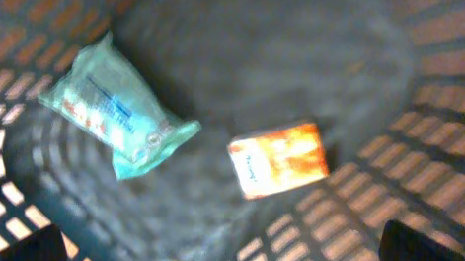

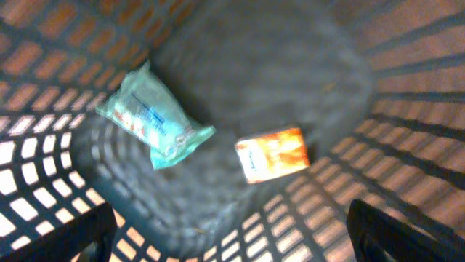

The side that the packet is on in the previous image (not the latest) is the left.
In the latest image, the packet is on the left.
